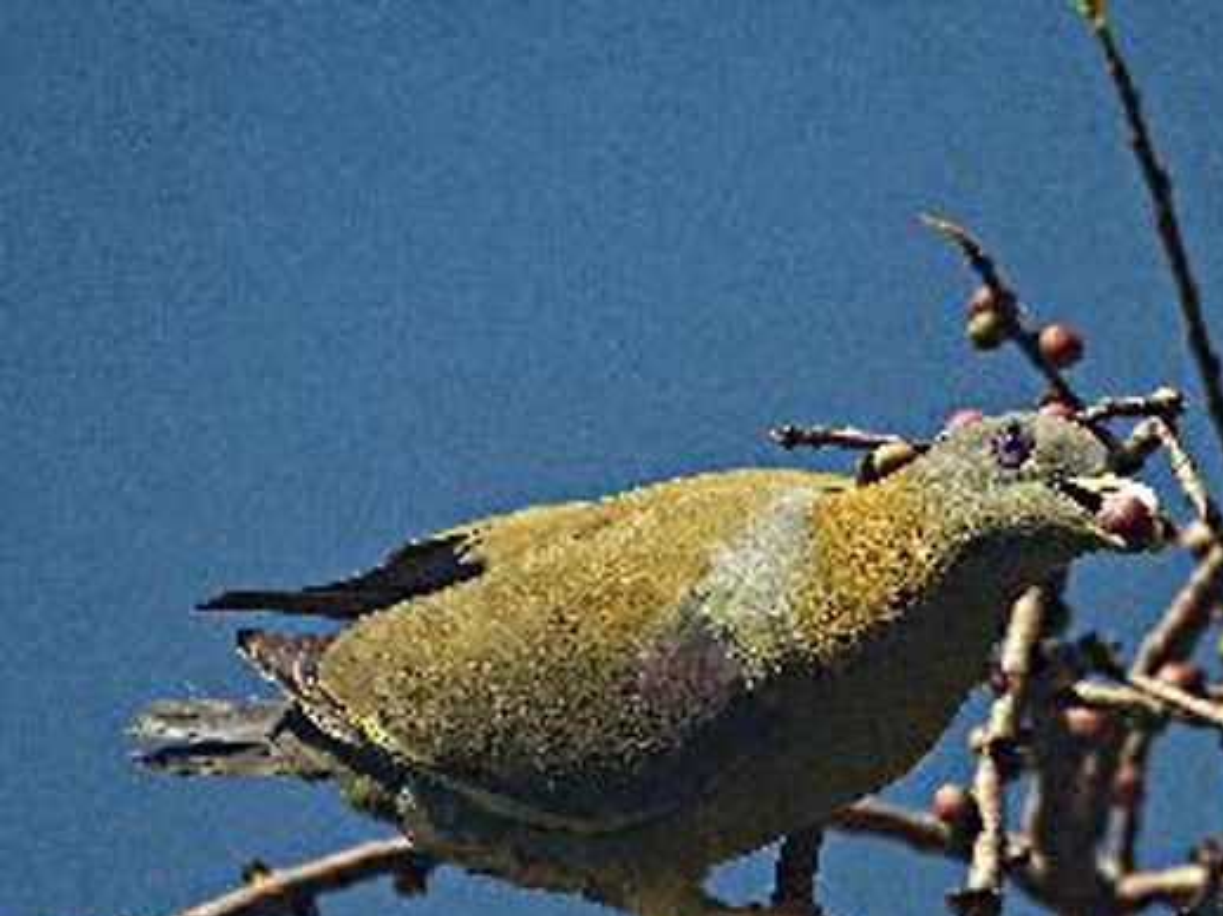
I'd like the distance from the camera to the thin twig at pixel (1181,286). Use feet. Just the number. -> 4.1
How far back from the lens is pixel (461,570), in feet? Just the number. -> 4.4
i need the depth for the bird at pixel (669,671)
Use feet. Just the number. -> 4.1
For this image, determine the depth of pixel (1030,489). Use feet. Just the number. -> 3.9
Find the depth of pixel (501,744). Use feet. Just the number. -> 4.1
